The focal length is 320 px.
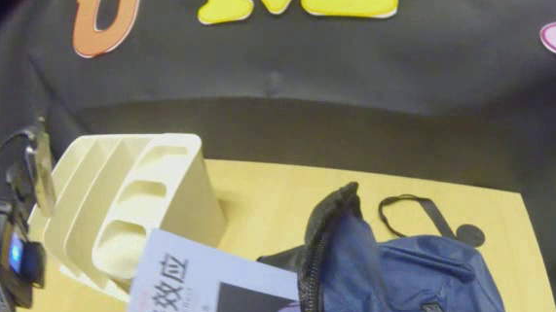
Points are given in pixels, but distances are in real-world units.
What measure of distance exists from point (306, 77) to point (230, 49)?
0.518ft

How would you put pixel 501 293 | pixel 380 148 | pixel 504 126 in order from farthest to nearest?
pixel 380 148 > pixel 504 126 > pixel 501 293

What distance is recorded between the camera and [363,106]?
1.723ft

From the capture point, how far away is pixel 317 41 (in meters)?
0.495

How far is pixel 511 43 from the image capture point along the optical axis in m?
0.355

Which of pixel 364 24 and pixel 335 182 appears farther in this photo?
pixel 335 182

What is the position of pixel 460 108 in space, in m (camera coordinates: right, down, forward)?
(0.276, -0.105, 0.456)

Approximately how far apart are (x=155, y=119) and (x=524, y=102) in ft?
2.401

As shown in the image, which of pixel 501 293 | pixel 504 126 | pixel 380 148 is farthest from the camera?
pixel 380 148

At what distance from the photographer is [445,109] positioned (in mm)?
468

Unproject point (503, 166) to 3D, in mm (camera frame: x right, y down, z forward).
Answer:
(418, -4, 504)

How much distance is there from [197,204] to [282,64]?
290 mm

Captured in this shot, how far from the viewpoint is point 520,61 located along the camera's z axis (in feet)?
1.190

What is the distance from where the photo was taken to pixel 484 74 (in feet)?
1.323

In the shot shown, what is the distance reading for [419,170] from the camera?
0.594 m

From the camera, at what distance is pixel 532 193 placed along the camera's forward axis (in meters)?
0.501

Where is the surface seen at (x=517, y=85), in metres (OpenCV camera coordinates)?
(0.337, -0.156, 0.386)

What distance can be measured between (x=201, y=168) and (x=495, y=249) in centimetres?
50.5

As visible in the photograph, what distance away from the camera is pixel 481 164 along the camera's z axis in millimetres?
522

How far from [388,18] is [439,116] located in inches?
7.98

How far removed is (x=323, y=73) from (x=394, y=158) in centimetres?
23.5

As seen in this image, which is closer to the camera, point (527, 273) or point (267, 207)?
point (527, 273)

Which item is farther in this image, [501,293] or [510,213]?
[510,213]
